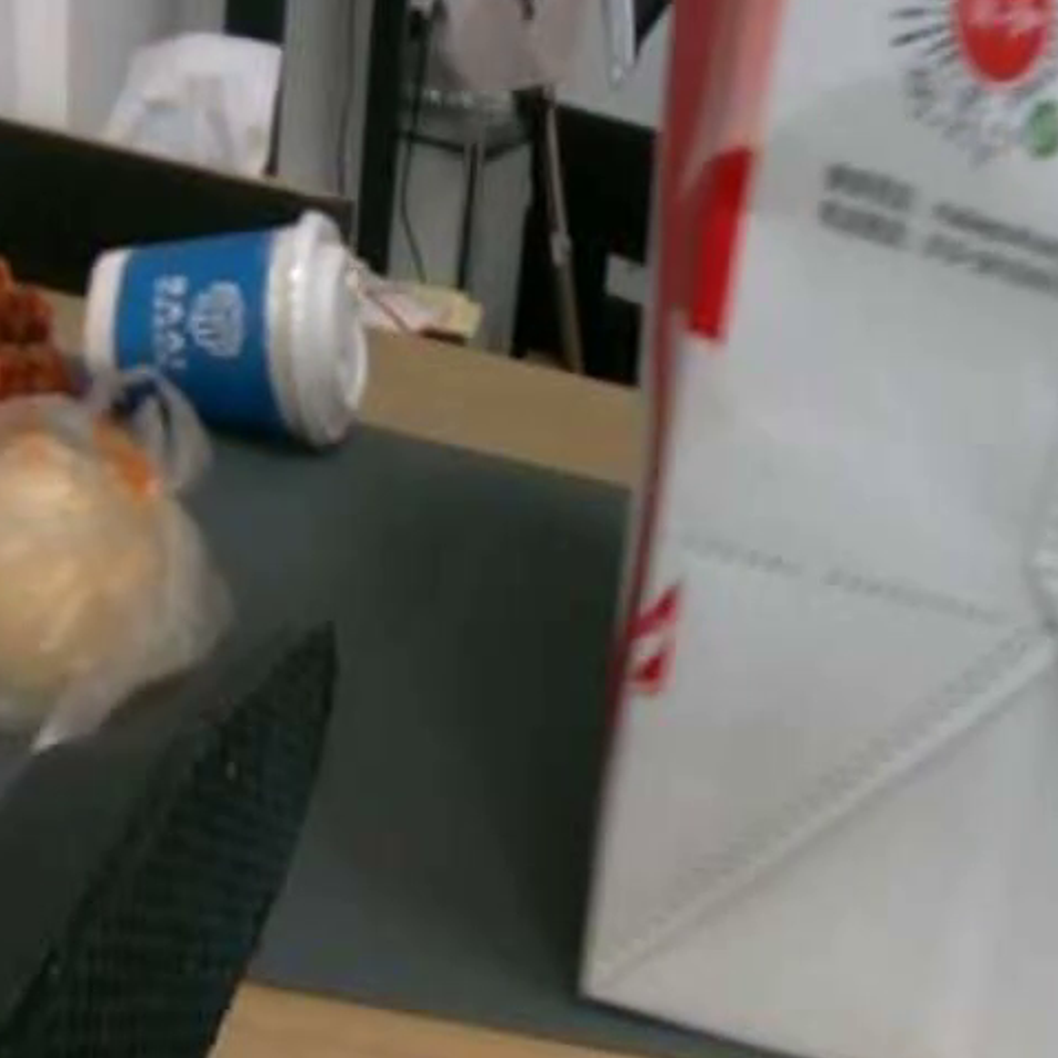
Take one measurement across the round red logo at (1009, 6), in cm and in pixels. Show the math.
True size ≈ 1.9 cm
Edge pixels: (955, 6), (1052, 6)
Size in pixels = 1052 − 955 = 97 px
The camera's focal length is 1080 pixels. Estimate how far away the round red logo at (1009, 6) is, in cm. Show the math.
Distance = focal length × true size / size in pixels = 1080 × 1.9 / 97 = 21.2 cm
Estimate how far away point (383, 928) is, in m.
0.266
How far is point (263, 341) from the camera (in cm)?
51.2
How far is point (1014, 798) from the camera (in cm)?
23.9
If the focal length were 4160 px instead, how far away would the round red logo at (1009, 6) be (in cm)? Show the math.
Distance = focal length × true size / size in pixels = 4160 × 1.9 / 97 = 81.5 cm
